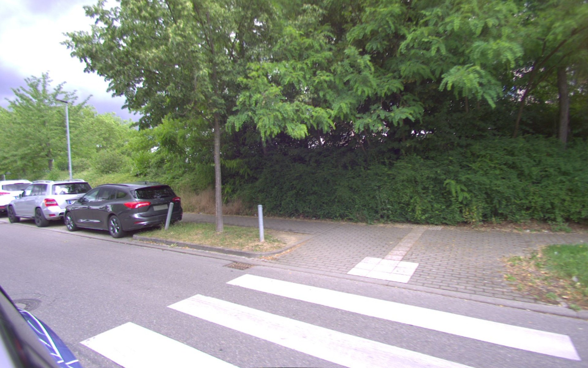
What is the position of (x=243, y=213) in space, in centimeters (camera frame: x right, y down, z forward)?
(-165, 106, 1104)

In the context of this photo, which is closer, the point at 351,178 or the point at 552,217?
the point at 552,217

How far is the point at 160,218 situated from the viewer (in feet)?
27.7

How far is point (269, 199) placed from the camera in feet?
34.7

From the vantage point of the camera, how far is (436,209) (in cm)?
785

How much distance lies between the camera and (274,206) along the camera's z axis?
10.5 m

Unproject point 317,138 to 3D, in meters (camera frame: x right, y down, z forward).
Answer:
(1.02, -1.57, 11.06)

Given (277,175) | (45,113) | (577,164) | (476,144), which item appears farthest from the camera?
(45,113)

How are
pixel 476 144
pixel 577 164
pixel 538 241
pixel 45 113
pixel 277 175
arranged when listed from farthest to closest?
1. pixel 45 113
2. pixel 277 175
3. pixel 476 144
4. pixel 577 164
5. pixel 538 241

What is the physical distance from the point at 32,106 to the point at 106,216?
67.9 ft

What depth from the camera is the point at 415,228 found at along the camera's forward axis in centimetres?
741

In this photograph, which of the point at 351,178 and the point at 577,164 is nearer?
the point at 577,164

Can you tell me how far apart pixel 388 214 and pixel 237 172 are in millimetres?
6138

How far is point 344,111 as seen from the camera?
678 cm

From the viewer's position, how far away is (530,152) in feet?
23.4

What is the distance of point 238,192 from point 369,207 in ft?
17.3

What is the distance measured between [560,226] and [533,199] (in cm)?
73

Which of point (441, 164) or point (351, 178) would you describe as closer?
point (441, 164)

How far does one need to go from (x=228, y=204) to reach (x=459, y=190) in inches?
321

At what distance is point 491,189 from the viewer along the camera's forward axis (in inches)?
284

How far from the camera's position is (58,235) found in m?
9.46

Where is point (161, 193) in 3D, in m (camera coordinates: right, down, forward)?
(-3.63, 0.30, 8.65)

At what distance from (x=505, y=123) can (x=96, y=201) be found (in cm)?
1237
